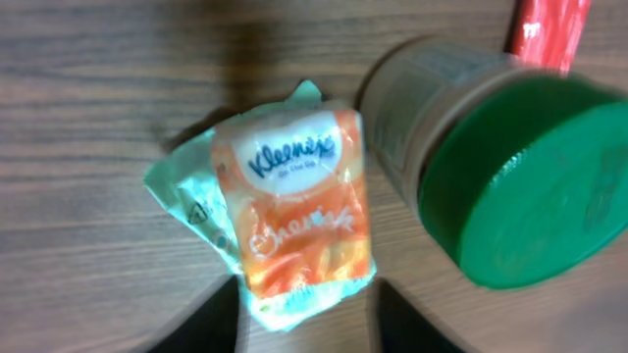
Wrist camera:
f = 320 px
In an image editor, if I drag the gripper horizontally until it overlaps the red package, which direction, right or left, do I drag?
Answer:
right
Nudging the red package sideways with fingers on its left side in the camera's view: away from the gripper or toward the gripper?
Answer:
away from the gripper
